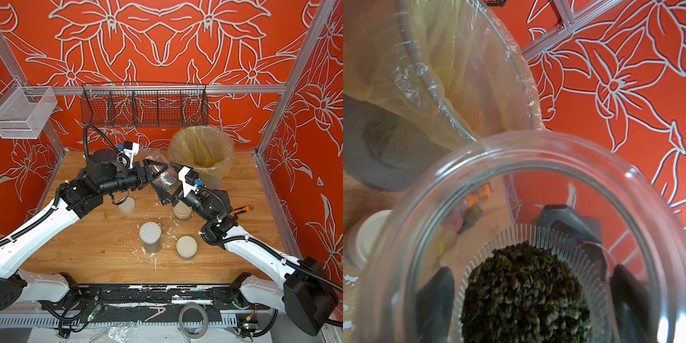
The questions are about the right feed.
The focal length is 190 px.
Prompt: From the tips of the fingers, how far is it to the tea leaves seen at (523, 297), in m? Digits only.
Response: 0.022

